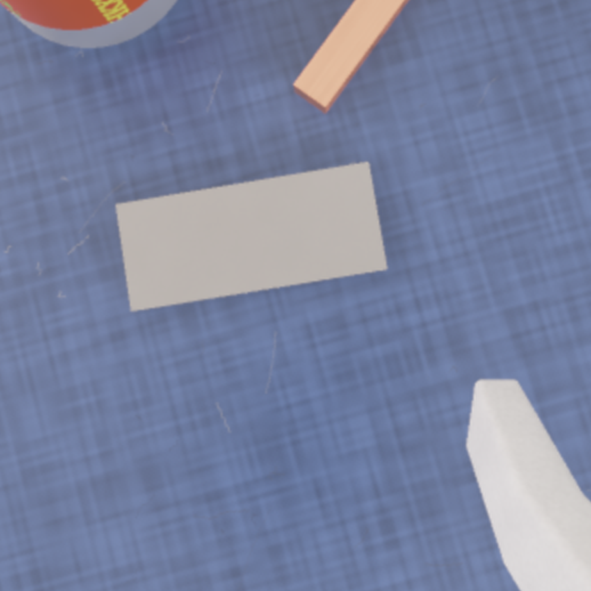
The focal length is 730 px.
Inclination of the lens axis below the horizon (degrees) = 88°
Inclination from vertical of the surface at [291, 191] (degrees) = 90°
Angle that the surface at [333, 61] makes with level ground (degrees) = 0°
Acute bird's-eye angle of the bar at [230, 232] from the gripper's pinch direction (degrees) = 10°
